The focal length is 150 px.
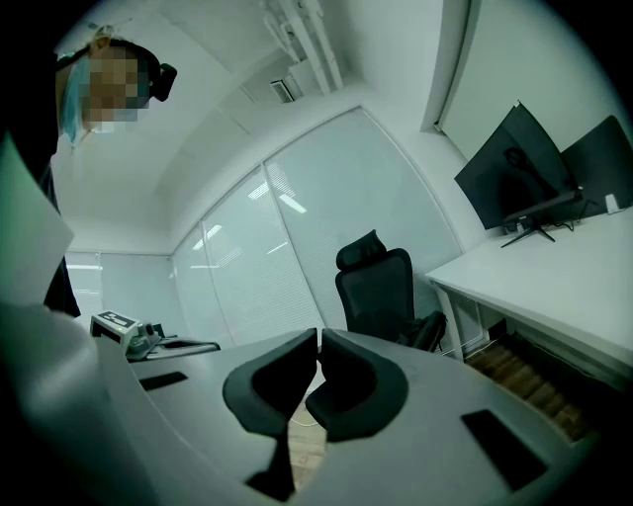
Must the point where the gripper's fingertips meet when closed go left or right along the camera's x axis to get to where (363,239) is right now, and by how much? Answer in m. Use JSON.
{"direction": "right", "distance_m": 0.293}

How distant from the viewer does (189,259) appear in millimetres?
1896

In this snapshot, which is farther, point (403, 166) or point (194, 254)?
point (194, 254)

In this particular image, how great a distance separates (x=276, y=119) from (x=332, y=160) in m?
1.133

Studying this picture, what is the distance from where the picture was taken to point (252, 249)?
4.779 ft

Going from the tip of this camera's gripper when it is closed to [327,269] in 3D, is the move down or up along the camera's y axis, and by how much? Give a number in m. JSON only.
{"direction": "down", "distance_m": 0.072}

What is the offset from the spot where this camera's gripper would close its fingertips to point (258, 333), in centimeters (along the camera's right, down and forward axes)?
(-61.2, 78.0, 128.6)

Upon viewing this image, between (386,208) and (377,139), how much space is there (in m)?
0.678

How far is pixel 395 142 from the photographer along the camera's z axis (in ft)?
3.431

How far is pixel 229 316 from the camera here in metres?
1.541

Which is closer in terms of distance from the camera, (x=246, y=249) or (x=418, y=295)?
(x=418, y=295)

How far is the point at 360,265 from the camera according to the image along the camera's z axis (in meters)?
0.919

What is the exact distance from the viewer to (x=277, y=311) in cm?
132.4

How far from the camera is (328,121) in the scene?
4.144 feet

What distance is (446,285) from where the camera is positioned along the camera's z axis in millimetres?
601

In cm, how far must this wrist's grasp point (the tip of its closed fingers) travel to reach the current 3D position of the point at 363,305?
83.8

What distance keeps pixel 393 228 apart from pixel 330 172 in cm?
72.3

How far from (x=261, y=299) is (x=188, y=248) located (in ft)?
5.474

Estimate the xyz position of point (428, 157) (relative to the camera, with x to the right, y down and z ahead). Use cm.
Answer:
(91.7, -79.9, 94.2)

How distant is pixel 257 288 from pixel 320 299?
0.664 metres

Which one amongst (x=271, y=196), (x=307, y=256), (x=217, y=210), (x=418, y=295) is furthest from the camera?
(x=217, y=210)

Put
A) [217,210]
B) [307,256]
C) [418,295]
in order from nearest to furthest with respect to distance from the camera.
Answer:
[418,295] < [307,256] < [217,210]

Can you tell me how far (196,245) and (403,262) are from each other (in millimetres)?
2506

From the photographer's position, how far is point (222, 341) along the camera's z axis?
1.594m

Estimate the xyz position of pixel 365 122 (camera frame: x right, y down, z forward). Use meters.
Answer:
(0.463, -1.289, 1.141)

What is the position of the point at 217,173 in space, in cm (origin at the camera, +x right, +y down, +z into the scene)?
(-147.1, -117.5, 178.1)
